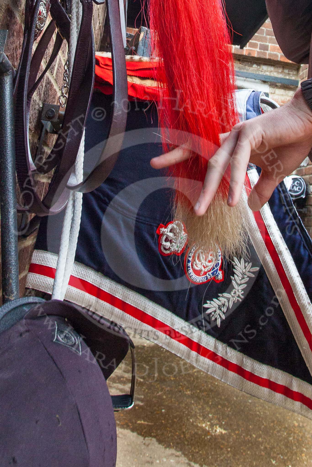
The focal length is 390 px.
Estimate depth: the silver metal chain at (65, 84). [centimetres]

It's 58.5 centimetres away.

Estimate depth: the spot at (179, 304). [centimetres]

It's 83.6 centimetres away.

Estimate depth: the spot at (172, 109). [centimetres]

It's 57.4 centimetres away.

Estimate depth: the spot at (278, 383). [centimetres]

It's 83.9 centimetres away.

